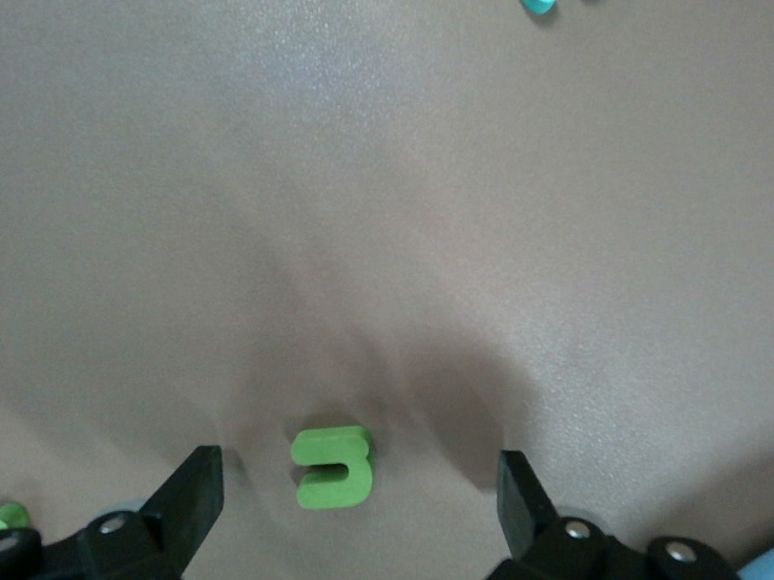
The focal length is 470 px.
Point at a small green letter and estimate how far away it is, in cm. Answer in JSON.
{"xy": [336, 450], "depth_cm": 14.2}
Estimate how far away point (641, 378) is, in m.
0.146
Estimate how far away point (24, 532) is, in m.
0.100
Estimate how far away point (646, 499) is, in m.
0.151
